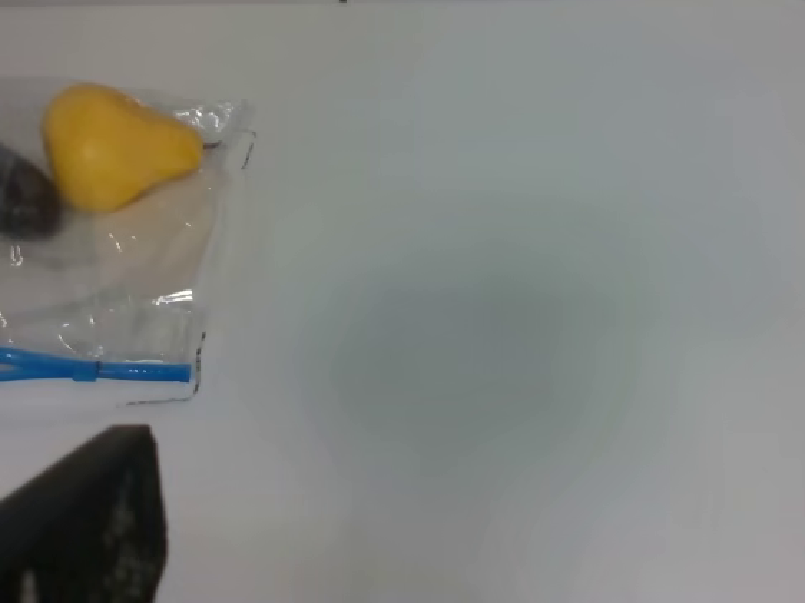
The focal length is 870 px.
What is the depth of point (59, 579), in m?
0.091
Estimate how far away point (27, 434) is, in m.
0.433
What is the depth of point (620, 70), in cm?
62.0
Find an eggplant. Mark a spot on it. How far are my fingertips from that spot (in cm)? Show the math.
Where the fingertips would meet: at (479, 477), depth ≈ 12.0 cm
Eggplant: at (27, 195), depth ≈ 50.9 cm
Forward = object depth - fingertip depth = 50.9 - 12.0 = 38.9 cm
Right of the fingertips ≈ -25.3 cm
Down from the fingertips ≈ -6.7 cm
Distance = √(forward² + right² + down²) = √(38.9² + (-25.3)² + (-6.7)²) = 46.9 cm
